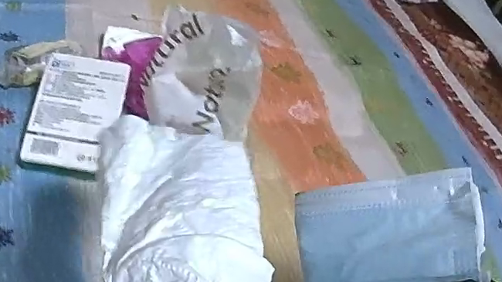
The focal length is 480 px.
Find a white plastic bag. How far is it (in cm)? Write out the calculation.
Position in the image: (200, 83)
Edges: (151, 59), (258, 90)
Apparent size = √((258 - 151)² + (90 - 59)²) = 111 px
True size ≈ 8.6 cm
Depth = focal length · true size / apparent size = 480 · 8.6 / 111 = 37.2 cm
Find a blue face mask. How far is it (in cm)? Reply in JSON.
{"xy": [384, 250], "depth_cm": 19.6}
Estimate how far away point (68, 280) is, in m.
0.315
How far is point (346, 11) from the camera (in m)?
0.782
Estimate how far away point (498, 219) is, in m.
0.556
